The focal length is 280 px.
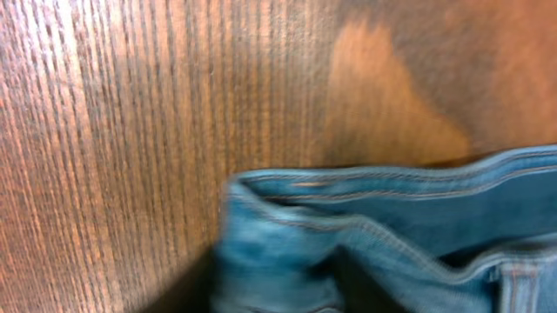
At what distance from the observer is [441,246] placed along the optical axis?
0.360ft

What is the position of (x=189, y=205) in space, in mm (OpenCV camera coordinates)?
(-30, 16, 94)

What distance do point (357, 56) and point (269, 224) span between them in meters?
0.061

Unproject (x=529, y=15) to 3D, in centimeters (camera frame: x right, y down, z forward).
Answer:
(8.9, -5.1, 9.9)

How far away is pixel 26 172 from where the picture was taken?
0.085 metres

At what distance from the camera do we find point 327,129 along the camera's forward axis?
93 millimetres

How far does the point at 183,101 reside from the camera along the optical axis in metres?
0.087

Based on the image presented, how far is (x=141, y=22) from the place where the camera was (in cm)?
8.0

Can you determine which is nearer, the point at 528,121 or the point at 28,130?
the point at 28,130

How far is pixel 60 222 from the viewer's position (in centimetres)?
9.1

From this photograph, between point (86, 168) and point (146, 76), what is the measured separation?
3.5 centimetres

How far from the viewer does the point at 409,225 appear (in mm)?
105

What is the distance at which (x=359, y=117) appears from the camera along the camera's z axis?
0.094 m

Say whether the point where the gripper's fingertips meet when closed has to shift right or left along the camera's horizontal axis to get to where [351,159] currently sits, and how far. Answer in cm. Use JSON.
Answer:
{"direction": "right", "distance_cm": 2.5}

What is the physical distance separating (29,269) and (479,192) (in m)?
0.161

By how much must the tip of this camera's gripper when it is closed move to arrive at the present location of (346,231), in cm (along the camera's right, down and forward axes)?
(2.4, -0.8, 0.3)

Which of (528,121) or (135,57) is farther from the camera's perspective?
(528,121)

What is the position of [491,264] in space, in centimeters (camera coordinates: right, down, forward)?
(8.6, 4.3, 11.3)

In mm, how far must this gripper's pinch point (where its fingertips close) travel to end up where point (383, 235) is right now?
40

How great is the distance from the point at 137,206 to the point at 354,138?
0.076 meters

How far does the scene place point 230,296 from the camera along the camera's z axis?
3.68 inches

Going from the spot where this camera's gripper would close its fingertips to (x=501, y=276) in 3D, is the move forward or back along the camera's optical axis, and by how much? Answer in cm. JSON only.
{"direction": "forward", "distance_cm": 1.9}

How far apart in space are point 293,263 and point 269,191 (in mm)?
26
